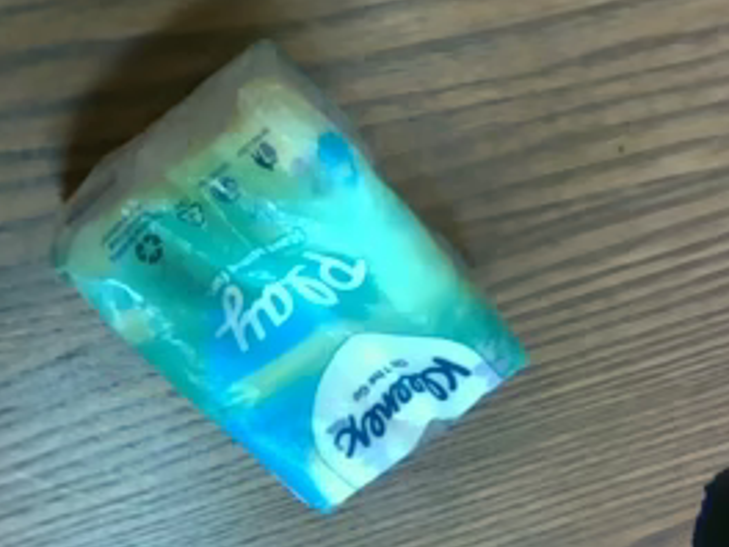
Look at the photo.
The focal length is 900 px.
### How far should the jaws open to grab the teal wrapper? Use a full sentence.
A gripper closing on the teal wrapper needs an opening of about 4.8 centimetres.

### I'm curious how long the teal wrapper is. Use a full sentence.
In the real world, the longest dimension of the teal wrapper is about 7.2 centimetres.

